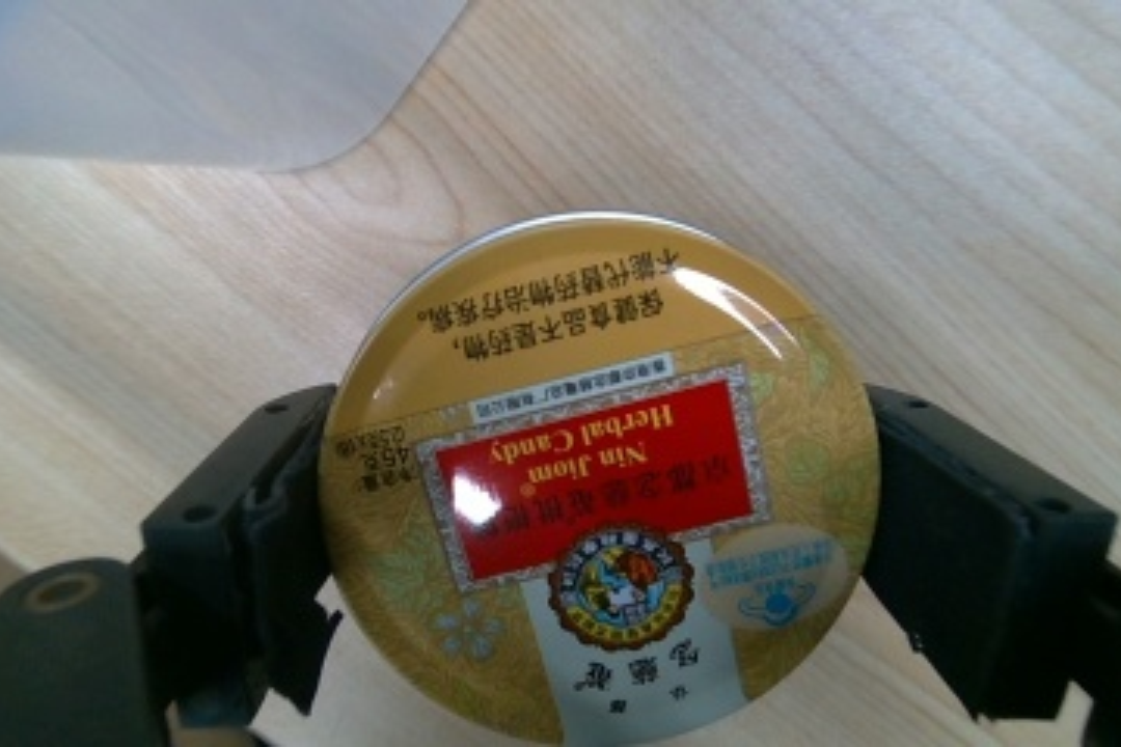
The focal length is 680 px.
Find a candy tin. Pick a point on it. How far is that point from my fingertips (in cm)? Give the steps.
Where the fingertips would meet: pixel (581, 412), depth ≈ 11.2 cm
Candy tin: pixel (599, 465), depth ≈ 7.7 cm
Ahead = object depth - fingertip depth = 7.7 - 11.2 = -3.5 cm
Right of the fingertips ≈ -0.1 cm
Down from the fingertips ≈ 0.4 cm
Straight-line distance = √(ahead² + right² + down²) = √((-3.5)² + (-0.1)² + 0.4²) = 3.5 cm
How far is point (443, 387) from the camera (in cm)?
7.6
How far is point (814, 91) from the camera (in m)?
0.115
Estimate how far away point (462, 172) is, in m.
0.123
